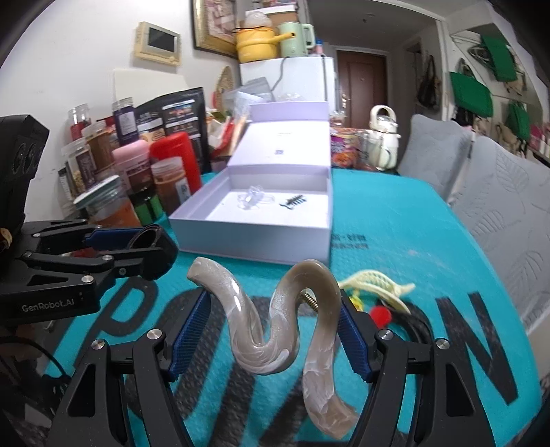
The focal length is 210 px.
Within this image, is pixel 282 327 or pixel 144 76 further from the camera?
pixel 144 76

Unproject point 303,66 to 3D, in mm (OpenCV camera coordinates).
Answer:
(171, -876, 841)

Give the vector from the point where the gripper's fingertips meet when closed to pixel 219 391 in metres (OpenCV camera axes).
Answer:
(-0.046, 0.100, 0.014)

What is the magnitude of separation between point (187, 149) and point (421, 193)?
1.777 ft

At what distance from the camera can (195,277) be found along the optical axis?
0.115m

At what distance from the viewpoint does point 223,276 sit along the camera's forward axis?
0.110 m

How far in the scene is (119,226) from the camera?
30.2 centimetres

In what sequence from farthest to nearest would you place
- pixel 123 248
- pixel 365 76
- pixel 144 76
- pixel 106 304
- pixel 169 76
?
pixel 365 76 > pixel 169 76 > pixel 144 76 > pixel 106 304 > pixel 123 248

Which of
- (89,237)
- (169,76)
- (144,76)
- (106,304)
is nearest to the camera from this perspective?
(89,237)

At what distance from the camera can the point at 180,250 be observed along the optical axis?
309 mm

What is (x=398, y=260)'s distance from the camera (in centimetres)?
25.1

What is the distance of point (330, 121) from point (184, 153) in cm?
65.4

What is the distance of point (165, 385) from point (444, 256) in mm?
355

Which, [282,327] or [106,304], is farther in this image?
[106,304]

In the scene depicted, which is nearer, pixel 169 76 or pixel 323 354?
pixel 323 354

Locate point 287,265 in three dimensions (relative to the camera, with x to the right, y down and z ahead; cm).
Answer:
(2.2, 3.9, 26.8)

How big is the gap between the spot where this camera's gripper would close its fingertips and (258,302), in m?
0.103

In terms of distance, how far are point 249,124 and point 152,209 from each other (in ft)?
1.226

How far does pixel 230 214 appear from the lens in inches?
15.04

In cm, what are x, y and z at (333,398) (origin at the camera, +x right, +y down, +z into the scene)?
(2.9, 7.5, 7.3)

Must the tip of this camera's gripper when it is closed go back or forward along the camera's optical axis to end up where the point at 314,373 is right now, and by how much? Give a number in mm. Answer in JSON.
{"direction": "back", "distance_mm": 52}

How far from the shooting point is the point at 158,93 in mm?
523

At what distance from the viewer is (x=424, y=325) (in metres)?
0.164

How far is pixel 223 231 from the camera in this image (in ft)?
0.872

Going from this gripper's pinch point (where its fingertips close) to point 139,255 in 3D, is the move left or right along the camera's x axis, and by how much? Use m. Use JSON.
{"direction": "left", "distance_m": 0.090}

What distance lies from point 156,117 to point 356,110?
3828 mm

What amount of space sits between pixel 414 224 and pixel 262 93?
24.87 inches
